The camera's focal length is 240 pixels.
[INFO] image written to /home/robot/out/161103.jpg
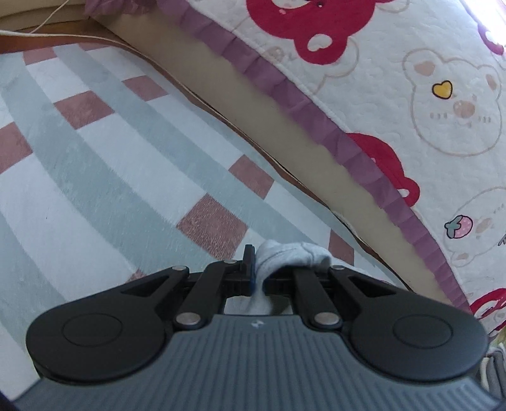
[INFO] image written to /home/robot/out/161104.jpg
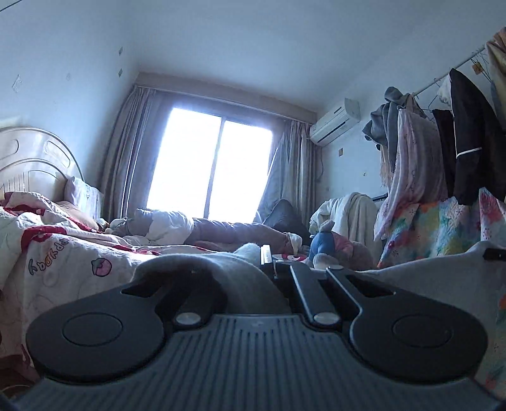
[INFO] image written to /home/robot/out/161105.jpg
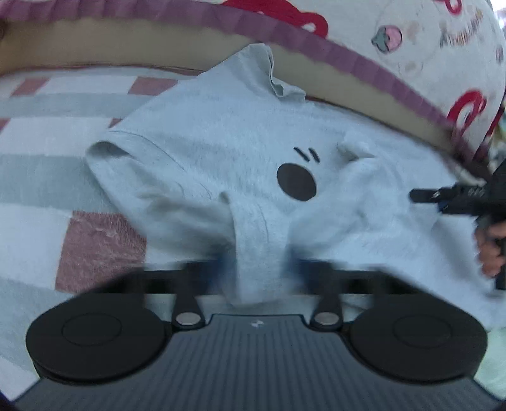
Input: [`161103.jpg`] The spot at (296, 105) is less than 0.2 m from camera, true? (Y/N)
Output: N
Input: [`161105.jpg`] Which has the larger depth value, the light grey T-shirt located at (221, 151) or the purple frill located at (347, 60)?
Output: the purple frill
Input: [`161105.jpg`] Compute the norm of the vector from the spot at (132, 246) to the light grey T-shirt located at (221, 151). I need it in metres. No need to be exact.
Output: approx. 0.13 m
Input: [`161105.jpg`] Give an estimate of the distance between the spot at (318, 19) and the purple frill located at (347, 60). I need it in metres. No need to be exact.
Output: approx. 0.10 m
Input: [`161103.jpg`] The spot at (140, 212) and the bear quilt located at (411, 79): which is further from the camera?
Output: the bear quilt located at (411, 79)
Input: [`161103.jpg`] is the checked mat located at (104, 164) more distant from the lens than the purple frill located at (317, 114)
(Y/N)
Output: N
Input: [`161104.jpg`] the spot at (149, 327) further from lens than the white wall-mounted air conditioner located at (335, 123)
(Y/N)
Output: N
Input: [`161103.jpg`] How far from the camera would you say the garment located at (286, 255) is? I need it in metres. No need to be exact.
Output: approx. 0.11 m
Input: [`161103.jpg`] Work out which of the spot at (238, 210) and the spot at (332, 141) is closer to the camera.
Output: the spot at (238, 210)
